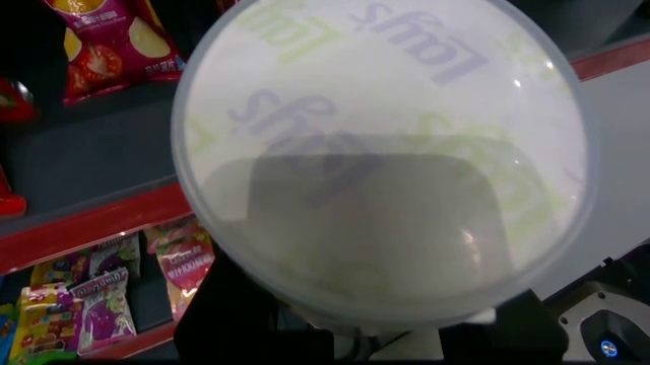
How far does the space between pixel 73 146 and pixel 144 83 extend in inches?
4.95

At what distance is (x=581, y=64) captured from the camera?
0.497 m

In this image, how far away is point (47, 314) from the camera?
25.22 inches

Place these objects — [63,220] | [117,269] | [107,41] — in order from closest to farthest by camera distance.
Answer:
[63,220], [107,41], [117,269]

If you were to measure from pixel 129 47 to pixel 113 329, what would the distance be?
0.528m

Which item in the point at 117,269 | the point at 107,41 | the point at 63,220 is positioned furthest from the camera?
the point at 117,269

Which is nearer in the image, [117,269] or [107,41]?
[107,41]

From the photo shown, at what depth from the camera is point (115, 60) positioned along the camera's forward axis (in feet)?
1.338

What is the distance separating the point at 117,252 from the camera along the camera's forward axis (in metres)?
0.721

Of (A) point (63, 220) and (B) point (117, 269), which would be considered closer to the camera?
(A) point (63, 220)

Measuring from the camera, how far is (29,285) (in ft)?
2.204

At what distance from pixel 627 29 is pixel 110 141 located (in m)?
0.810

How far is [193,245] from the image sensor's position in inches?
27.70

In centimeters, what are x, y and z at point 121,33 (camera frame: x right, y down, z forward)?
(-24.8, -18.6, 39.8)

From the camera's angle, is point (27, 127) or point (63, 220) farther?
point (27, 127)

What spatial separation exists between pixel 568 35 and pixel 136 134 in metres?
0.659

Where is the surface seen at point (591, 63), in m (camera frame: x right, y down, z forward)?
(0.411, -0.191, 0.508)

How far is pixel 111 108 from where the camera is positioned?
0.428 meters

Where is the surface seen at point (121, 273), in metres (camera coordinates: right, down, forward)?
(-0.420, 0.178, 0.675)

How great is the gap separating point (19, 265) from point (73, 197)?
0.081 metres

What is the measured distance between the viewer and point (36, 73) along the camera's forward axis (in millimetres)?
454

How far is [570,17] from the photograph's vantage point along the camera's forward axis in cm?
56.4

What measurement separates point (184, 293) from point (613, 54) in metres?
0.881
